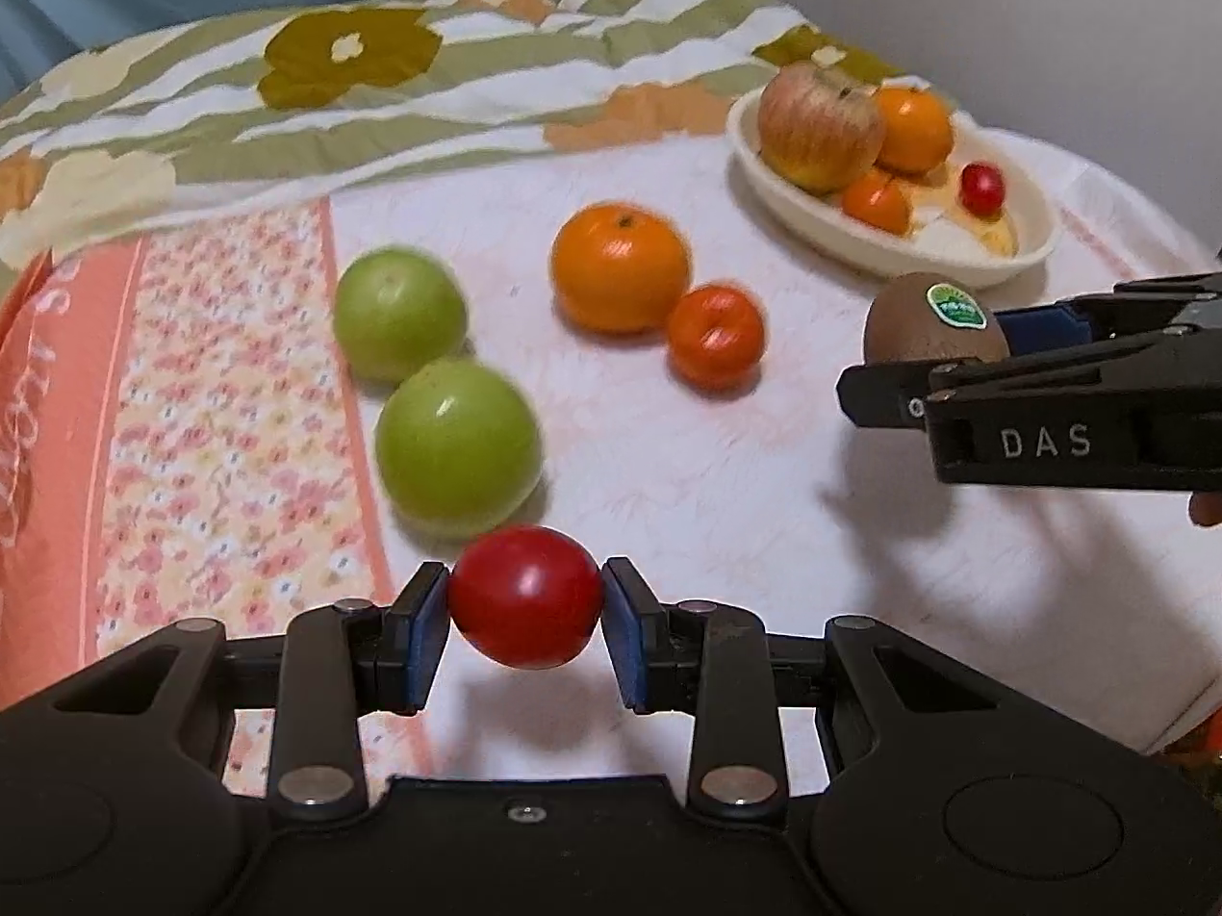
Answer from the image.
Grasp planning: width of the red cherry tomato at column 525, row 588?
Approximately 3.0 centimeters.
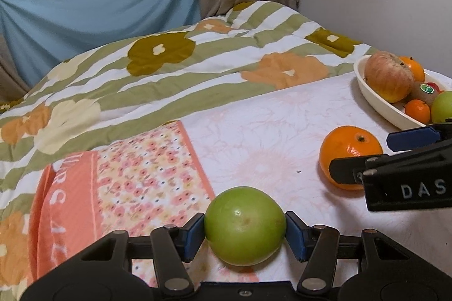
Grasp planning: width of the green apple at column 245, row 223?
Approximately 4.7 centimeters.
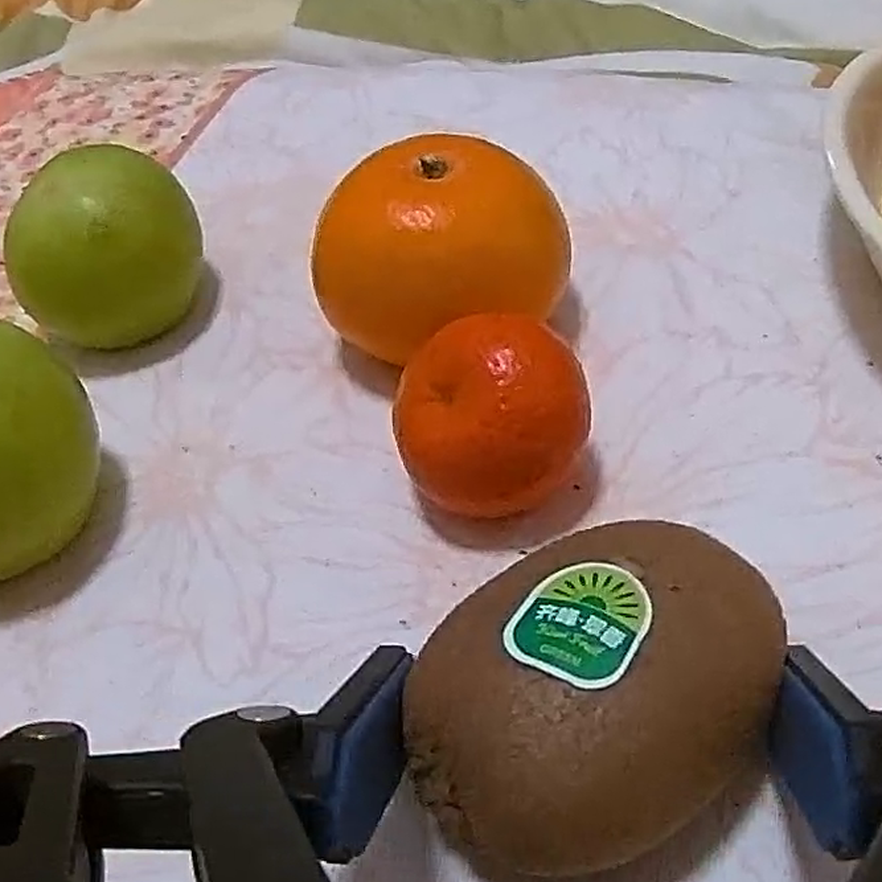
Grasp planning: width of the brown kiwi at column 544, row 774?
Approximately 5.4 centimeters.
